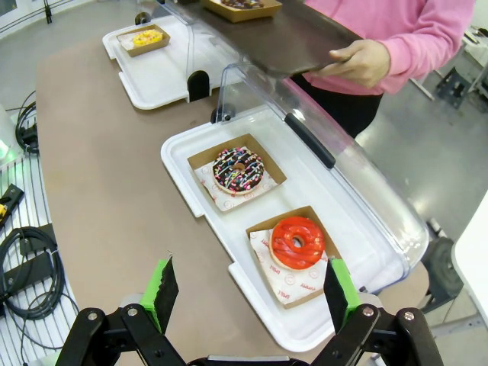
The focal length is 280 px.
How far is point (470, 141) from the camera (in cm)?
228.0
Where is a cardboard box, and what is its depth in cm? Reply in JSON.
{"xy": [307, 213], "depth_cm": 47.4}
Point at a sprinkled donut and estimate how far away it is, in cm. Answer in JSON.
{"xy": [238, 167], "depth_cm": 49.9}
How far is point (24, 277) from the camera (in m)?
0.476
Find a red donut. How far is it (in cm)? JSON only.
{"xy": [299, 255], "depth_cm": 42.7}
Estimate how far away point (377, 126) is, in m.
2.084
